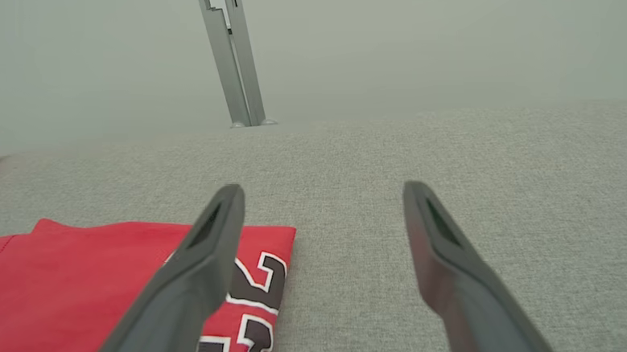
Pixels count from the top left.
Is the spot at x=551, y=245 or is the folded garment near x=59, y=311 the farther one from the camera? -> the spot at x=551, y=245
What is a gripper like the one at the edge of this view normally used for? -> It is used to grasp, hold and move objects.
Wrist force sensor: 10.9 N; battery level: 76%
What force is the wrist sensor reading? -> 10.9 N
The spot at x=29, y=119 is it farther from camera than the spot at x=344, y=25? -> yes
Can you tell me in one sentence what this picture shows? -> A red piece of fabric with dark, white-outlined markings lies on a speckled grey surface, with two dark gripper fingers in the foreground and a metal upright against a pale background.
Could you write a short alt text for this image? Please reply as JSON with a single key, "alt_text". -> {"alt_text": "Red fabric with dark, white-outlined markings on a grey surface, seen between and behind two gripper fingers"}
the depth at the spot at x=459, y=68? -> approximately 74.9 centimeters
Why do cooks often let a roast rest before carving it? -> Resting helps the meat hold on to more of its juices when it is cut.
